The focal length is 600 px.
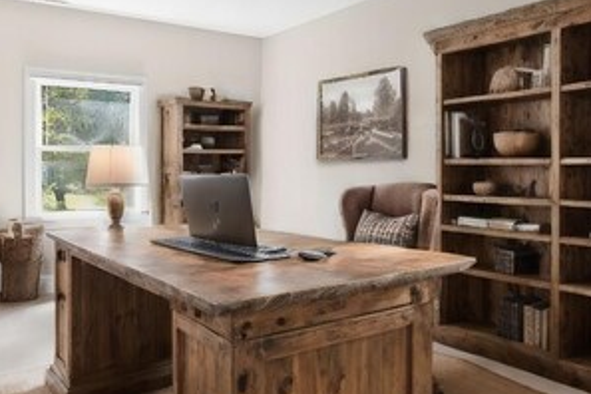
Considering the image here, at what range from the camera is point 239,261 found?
85.0 inches

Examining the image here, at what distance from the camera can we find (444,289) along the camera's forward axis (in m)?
3.81

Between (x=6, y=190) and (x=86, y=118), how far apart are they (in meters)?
0.93

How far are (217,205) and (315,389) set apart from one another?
3.06 ft

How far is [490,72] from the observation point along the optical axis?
3790 mm

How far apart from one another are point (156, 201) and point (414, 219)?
3.15 meters

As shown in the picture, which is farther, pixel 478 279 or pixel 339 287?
pixel 478 279

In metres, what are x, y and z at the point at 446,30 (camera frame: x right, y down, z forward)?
(0.95, -1.04, 3.63)

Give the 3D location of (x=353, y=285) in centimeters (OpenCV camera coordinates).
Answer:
(17, 25, 172)

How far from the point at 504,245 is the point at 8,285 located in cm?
400

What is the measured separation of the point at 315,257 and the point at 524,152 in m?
1.75

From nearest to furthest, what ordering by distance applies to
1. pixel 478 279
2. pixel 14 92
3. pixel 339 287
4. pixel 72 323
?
pixel 339 287
pixel 72 323
pixel 478 279
pixel 14 92

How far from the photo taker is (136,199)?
622 cm

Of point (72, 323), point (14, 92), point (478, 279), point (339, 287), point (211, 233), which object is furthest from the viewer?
point (14, 92)

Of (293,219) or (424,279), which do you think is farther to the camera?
(293,219)

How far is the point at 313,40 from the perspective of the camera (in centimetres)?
582

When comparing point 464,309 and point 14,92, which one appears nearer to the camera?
point 464,309

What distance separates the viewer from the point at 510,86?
337 cm

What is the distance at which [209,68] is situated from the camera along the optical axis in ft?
21.4

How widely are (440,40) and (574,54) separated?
94 centimetres

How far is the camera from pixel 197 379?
6.06ft

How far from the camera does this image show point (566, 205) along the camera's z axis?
299 centimetres

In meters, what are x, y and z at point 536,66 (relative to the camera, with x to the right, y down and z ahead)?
(1.46, -0.79, 3.41)
